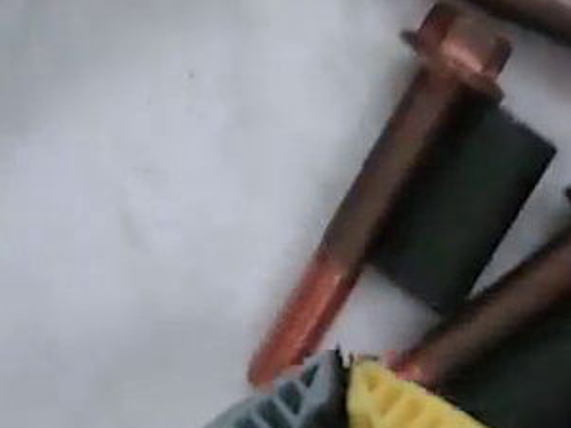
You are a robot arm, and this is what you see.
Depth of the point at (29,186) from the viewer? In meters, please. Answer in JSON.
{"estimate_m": 0.174}
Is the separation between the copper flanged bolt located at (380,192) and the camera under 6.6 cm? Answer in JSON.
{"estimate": false}
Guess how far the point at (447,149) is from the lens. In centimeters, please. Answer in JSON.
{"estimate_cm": 14.9}
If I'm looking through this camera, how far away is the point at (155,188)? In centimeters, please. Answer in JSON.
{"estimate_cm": 17.1}
